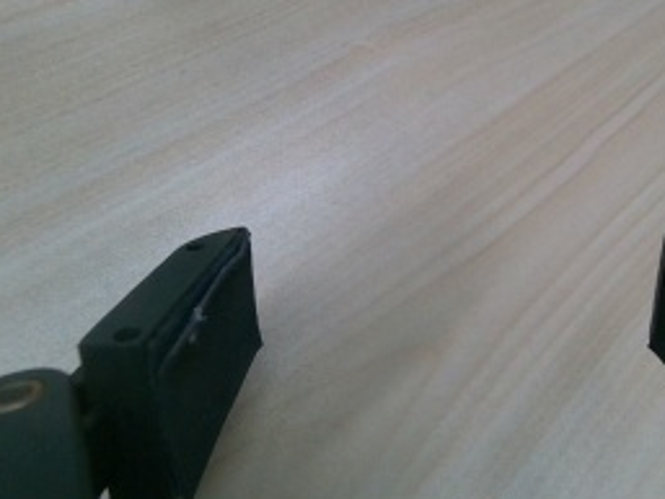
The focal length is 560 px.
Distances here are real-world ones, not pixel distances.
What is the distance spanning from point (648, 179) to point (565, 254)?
4.5 cm

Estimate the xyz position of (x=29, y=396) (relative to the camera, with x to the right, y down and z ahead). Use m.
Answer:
(-0.032, 0.016, 0.066)

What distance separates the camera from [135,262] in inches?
4.96

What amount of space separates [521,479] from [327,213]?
3.05 inches

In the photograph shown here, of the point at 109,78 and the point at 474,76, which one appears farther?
the point at 474,76

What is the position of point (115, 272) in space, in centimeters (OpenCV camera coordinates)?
(-4.5, 0.5, 12.4)

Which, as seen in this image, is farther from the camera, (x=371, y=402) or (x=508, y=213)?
(x=508, y=213)

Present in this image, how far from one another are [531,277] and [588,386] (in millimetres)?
31

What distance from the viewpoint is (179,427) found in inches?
2.83

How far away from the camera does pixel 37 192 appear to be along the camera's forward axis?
0.414 feet

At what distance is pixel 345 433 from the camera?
0.123m

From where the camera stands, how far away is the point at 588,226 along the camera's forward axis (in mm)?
155

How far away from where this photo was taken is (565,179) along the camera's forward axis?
159 millimetres

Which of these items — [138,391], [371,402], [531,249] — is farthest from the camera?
[531,249]

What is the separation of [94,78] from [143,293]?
82 millimetres

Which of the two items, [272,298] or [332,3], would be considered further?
[332,3]

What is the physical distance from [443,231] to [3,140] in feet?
0.335

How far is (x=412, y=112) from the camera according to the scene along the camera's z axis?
0.154m

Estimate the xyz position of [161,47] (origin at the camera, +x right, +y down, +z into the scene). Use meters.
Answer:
(-0.042, -0.050, 0.144)

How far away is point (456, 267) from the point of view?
14.2 cm

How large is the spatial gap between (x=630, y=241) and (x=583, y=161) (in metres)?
0.028

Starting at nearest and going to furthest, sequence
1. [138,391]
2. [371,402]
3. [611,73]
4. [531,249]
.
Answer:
1. [138,391]
2. [371,402]
3. [531,249]
4. [611,73]

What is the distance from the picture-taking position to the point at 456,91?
0.524ft
